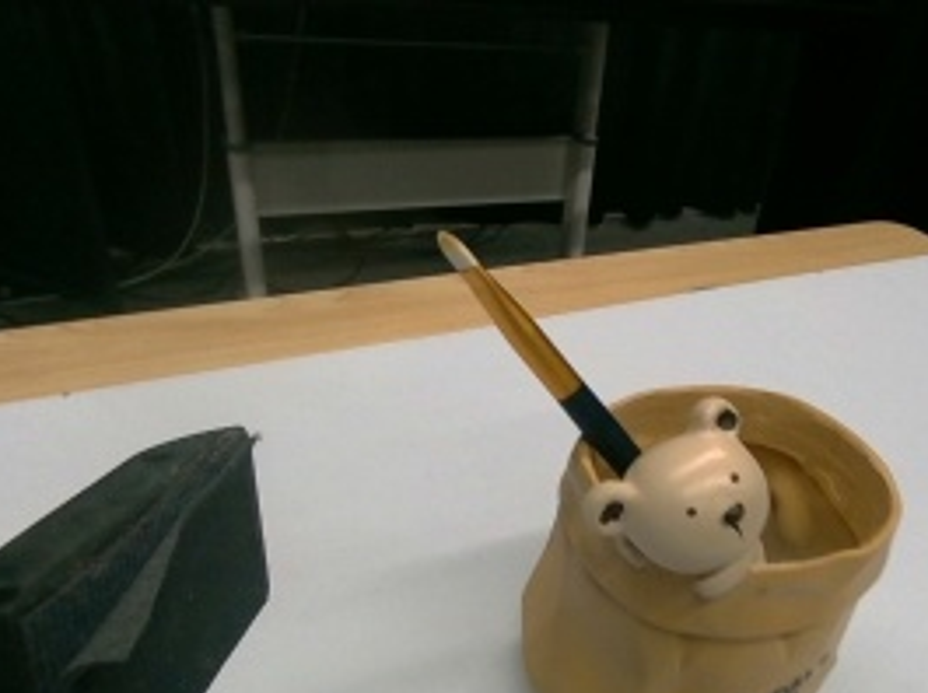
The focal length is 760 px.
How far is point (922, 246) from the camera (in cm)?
58.7
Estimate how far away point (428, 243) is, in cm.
213.8
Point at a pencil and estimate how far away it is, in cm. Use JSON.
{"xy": [600, 428], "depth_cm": 16.4}
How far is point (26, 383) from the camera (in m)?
0.33
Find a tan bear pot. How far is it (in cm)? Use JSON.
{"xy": [677, 673], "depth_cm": 16.5}
